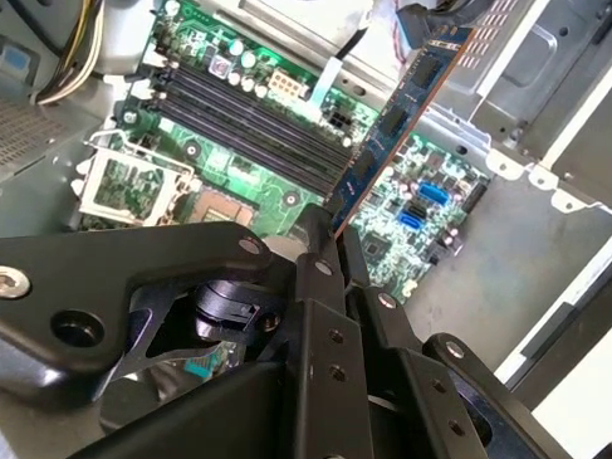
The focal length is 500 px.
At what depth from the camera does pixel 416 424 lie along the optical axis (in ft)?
0.27

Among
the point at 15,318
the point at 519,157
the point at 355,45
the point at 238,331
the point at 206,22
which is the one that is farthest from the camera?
the point at 355,45

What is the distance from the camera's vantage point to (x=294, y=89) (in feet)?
1.03

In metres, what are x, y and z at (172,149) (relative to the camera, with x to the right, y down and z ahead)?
(-0.088, -0.053, 0.333)

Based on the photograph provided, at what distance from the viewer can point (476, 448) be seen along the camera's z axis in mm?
79

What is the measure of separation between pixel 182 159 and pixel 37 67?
0.11 m

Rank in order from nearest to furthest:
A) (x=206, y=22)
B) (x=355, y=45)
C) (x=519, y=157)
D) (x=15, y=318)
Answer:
1. (x=15, y=318)
2. (x=519, y=157)
3. (x=206, y=22)
4. (x=355, y=45)

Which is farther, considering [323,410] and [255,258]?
[255,258]

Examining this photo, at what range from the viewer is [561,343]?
222 millimetres

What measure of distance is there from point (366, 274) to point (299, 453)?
0.08 m

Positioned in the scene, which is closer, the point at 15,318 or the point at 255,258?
the point at 15,318

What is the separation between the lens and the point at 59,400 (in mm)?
65

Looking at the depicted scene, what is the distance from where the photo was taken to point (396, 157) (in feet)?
1.13

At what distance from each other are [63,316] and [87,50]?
11.31 inches

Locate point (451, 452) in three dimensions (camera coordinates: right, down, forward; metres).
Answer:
(0.022, 0.034, 0.074)

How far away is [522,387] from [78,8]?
1.078 ft

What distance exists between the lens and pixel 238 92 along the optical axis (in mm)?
315

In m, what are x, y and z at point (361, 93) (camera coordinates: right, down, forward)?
(0.037, -0.091, 0.338)

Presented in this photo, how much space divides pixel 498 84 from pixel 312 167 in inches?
5.45

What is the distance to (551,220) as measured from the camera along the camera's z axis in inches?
11.19

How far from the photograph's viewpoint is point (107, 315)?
0.243 feet

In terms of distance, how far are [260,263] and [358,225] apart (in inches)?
10.01
